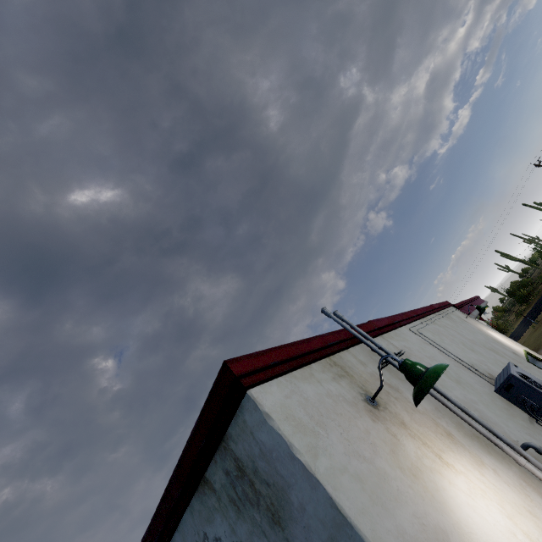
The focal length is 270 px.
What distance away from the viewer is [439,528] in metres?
1.69

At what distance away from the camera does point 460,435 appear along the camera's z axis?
2.71 meters

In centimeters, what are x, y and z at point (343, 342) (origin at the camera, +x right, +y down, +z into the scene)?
(90, 89, 338)

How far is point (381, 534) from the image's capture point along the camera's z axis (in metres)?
1.50

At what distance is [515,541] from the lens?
1.84 m

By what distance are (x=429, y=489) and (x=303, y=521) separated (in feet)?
3.13

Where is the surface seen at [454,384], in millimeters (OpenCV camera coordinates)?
(2571, 1586, 3801)

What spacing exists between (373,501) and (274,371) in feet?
3.42

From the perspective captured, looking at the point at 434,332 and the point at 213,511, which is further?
the point at 434,332

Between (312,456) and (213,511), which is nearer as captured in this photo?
(312,456)

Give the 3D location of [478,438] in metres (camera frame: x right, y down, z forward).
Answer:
(2.15, 1.73, 2.81)

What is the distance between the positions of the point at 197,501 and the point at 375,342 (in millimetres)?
2638

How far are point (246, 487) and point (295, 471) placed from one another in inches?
21.3

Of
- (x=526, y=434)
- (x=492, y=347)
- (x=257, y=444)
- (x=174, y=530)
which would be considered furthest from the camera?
(x=492, y=347)

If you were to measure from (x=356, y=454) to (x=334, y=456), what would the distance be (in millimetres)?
212

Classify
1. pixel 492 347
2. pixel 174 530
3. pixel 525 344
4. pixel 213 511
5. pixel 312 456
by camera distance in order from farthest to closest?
pixel 525 344 → pixel 492 347 → pixel 174 530 → pixel 213 511 → pixel 312 456

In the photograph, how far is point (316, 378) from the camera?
2564 millimetres

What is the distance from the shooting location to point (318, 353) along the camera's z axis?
2883mm

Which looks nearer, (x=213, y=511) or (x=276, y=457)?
(x=276, y=457)

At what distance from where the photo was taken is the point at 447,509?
72.5 inches

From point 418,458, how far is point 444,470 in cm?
22

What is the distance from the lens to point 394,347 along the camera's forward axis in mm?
4086

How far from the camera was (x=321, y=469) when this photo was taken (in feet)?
5.62
